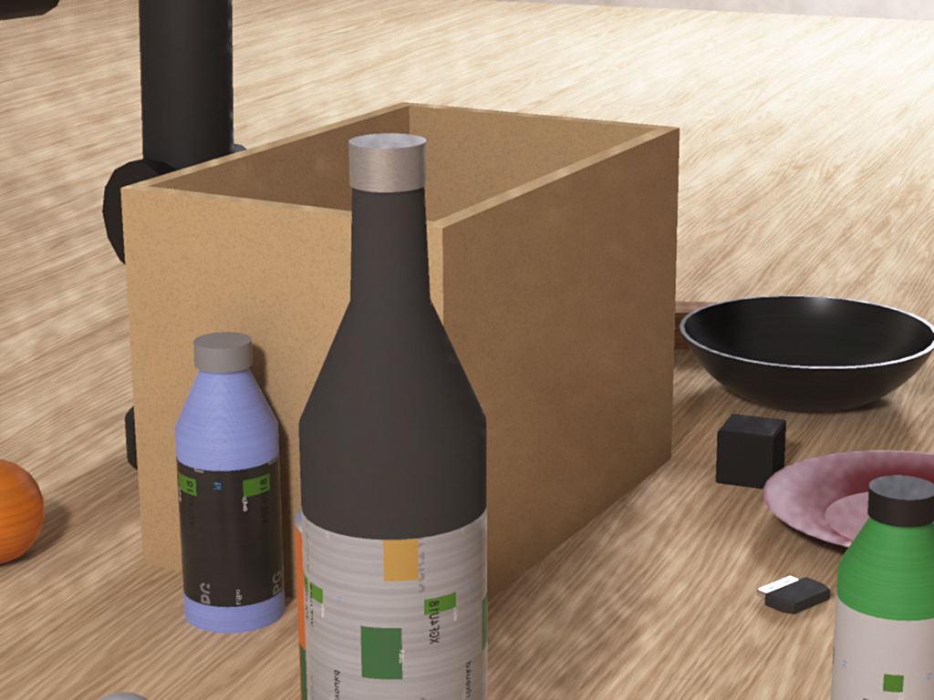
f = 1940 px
### Would you say the block at pixel (750, 450) is behind the bottle at pixel (393, 467), depth-wise, from the camera's view? True or false?
True

### Would you say the surface at (184, 135) is behind the bowl at pixel (808, 344), depth-wise, from the camera's view? True or false?
False

### Would you say the surface at (443, 107) is behind the plug at pixel (793, 594), depth-wise, from the camera's view? True or false?
True

### Would you say the surface at (669, 227) is behind the surface at (759, 630), depth-wise, from the camera's view? True or false?
True

